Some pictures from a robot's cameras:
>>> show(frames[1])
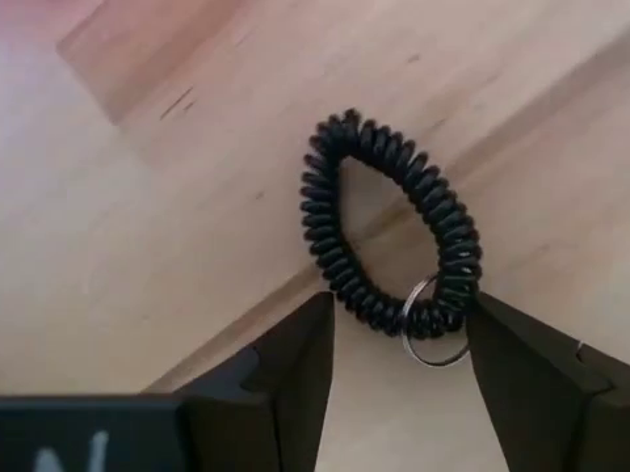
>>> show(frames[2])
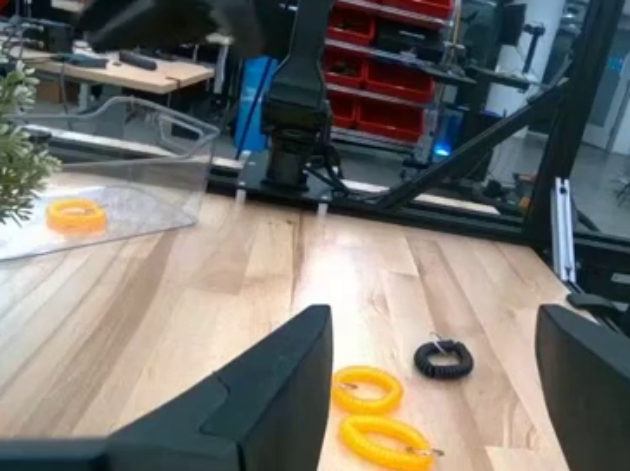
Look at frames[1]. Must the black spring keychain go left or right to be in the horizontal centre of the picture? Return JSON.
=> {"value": "left"}
